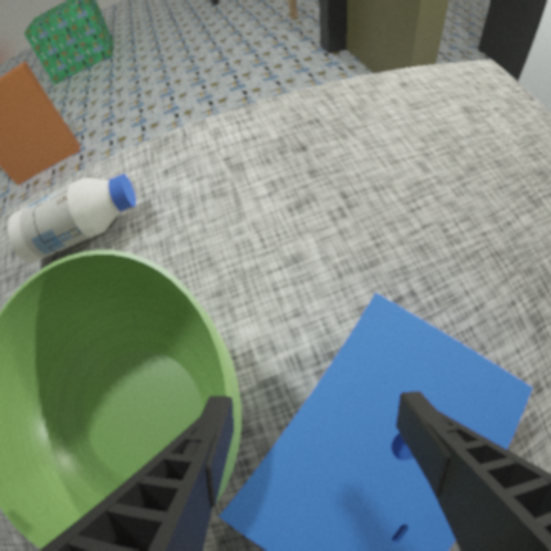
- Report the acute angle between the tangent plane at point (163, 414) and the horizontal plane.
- 0 deg
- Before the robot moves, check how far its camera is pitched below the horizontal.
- 64 deg
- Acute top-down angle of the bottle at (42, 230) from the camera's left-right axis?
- 18 deg
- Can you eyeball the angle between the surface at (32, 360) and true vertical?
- 20 deg
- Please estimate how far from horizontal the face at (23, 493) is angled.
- 83 deg
